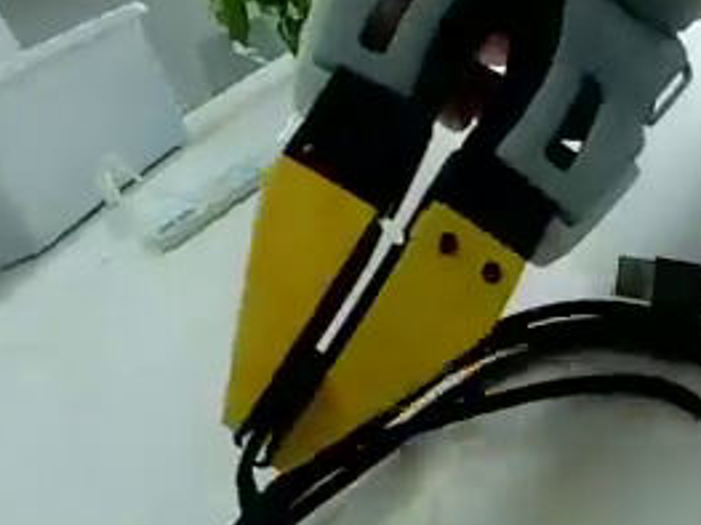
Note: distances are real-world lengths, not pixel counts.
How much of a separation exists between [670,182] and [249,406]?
0.205 m

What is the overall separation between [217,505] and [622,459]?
11.9cm

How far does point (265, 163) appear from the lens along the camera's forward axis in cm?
43.9

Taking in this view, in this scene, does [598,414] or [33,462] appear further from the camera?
[33,462]

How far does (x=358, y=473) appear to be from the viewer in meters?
0.143

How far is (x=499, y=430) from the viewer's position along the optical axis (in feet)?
0.479

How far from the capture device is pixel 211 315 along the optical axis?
27.7cm

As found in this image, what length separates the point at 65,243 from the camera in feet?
2.083

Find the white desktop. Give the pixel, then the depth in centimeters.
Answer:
(1,478), 21.8 centimeters

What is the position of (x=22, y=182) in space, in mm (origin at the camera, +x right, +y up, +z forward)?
(-405, 112, 618)

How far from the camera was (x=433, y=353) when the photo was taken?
0.097m

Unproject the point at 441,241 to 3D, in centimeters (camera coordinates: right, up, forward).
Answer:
(1.7, 0.4, 10.4)

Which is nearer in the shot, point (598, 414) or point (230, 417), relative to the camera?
point (230, 417)

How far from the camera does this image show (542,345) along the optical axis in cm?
16.3

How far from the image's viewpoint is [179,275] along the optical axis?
34.9cm

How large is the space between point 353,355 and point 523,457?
0.224ft

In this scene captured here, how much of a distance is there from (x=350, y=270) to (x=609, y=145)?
62 mm

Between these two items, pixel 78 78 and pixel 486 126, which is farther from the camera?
pixel 78 78
